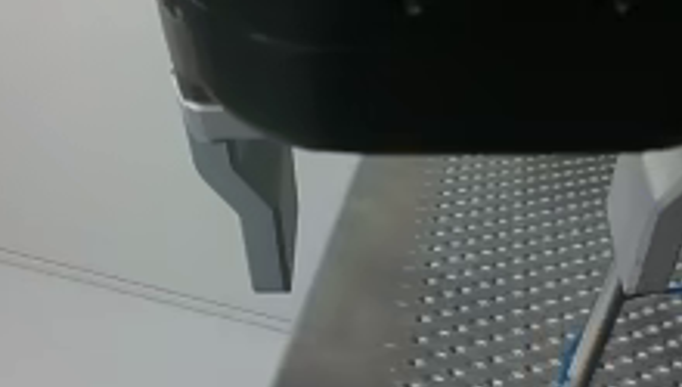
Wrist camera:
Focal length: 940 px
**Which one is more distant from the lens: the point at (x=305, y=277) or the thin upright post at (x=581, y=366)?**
the point at (x=305, y=277)

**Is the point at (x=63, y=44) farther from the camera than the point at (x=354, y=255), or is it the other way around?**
the point at (x=63, y=44)

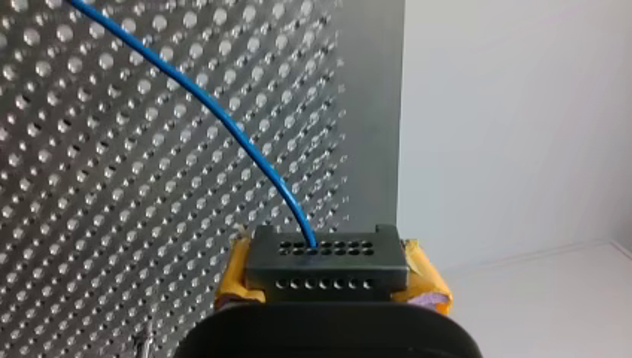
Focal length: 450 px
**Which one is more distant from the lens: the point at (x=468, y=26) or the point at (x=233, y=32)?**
the point at (x=468, y=26)

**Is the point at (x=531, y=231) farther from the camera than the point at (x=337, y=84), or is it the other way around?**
the point at (x=531, y=231)

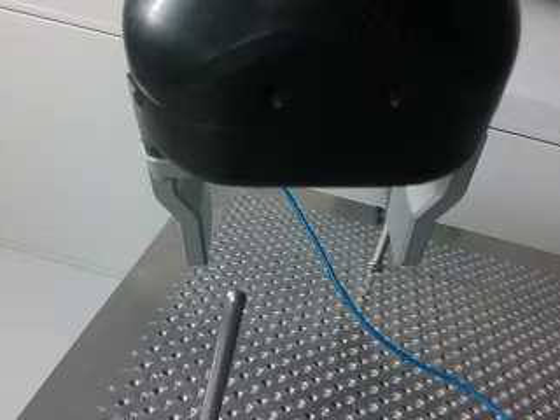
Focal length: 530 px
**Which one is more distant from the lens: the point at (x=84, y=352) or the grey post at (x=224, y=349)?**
the point at (x=84, y=352)

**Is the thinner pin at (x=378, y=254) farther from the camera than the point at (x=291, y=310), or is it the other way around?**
the thinner pin at (x=378, y=254)

